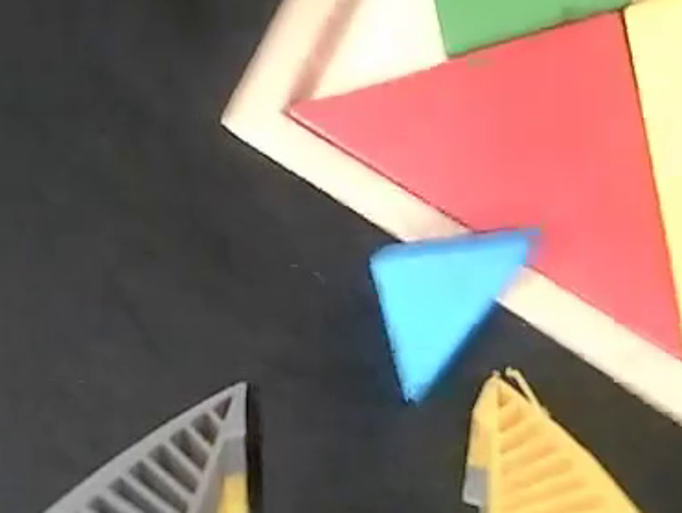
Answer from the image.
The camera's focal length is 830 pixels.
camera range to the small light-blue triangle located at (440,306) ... 164 millimeters.
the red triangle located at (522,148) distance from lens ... 172 millimeters.
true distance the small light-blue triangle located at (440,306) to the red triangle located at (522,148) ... 37 millimeters.
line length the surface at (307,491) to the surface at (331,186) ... 72 millimeters.
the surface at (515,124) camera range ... 172 millimeters.
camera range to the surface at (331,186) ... 185 millimeters.
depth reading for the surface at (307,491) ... 197 millimeters.
